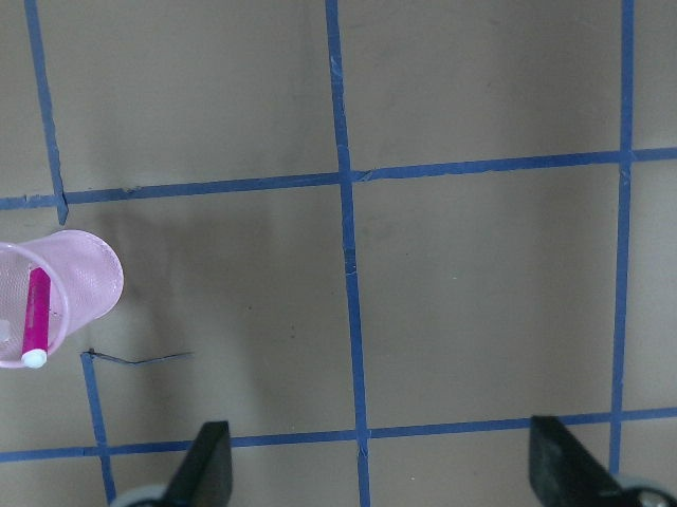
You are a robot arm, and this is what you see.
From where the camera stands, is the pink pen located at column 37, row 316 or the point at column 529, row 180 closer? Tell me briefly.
I'd say the pink pen located at column 37, row 316.
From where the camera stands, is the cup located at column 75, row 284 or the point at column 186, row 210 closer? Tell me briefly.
I'd say the cup located at column 75, row 284.
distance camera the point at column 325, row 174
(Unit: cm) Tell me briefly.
Roughly 42.0 cm from the viewpoint.
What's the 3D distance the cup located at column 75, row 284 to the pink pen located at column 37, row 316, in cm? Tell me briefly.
Straight line: 3.4 cm.
